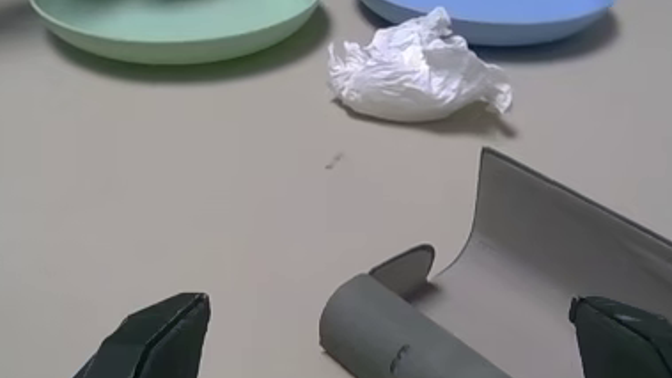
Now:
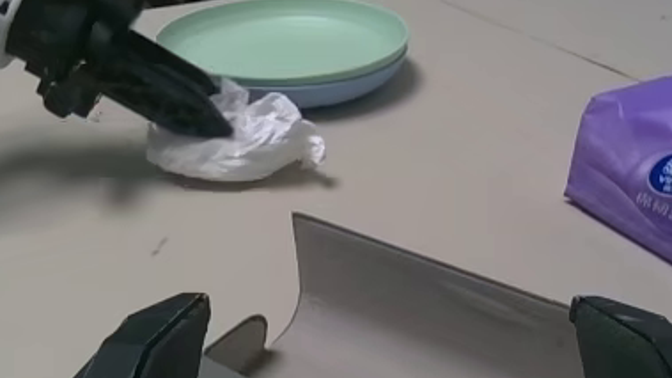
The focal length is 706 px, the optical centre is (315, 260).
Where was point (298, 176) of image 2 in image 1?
[480, 119]
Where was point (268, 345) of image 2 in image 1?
[431, 277]
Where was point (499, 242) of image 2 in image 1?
out of view
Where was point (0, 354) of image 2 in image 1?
[174, 238]
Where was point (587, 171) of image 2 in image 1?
out of view
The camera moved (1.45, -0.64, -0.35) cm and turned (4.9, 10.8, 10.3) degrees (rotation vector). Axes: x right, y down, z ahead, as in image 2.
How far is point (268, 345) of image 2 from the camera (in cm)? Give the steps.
Match in image 1: (431, 277)
Lens distortion: small
With the camera's turn undone = (431, 277) rotated by (-4.9, -10.8, -10.3) degrees = (304, 328)
Shift in x = 304 - 268 = 36 px
Pixels from centre = 304 - 315 = -11 px
Depth = (focal length * move right - pixels from centre * move ahead) / shift = (706 * 1.45 - (-11) * (-0.35)) / 36 = (1023.7 - 3.85) / 36 = 1019.85 / 36 = 28.3 cm
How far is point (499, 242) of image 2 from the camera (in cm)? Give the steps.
Match in image 1: out of view, so can't triangulate
Depth ≈ 35.4 cm
